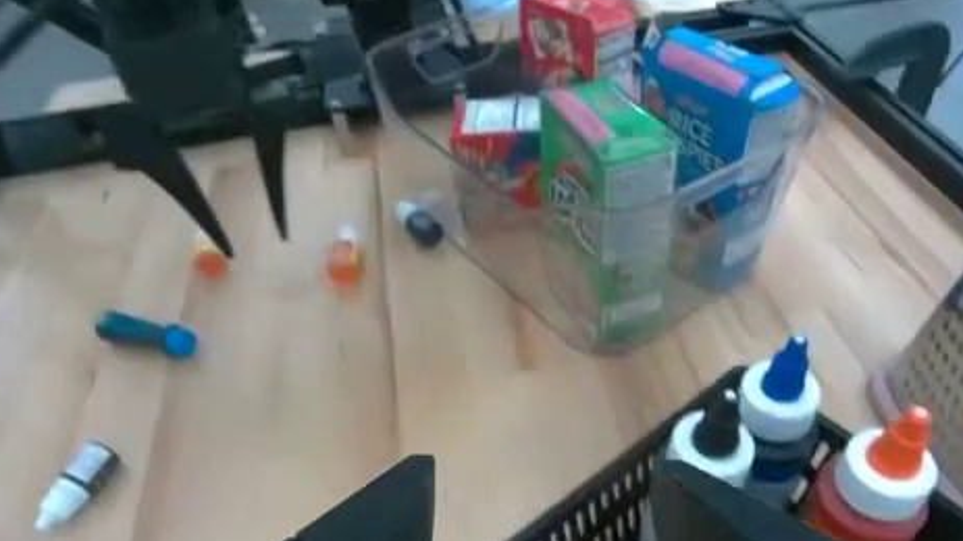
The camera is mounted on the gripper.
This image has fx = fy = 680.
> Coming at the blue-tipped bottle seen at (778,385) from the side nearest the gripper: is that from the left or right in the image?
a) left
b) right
a) left
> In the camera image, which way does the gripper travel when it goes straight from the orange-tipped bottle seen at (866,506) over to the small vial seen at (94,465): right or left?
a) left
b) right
a) left
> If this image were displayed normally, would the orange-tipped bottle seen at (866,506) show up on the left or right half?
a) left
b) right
b) right
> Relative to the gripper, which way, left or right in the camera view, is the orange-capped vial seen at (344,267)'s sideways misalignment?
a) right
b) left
b) left
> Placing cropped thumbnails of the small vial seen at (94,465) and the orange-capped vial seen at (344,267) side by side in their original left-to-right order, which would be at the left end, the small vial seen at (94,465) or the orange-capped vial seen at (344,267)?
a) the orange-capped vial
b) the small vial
b) the small vial
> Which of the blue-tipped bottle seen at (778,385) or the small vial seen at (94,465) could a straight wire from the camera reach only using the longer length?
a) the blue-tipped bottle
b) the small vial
b) the small vial
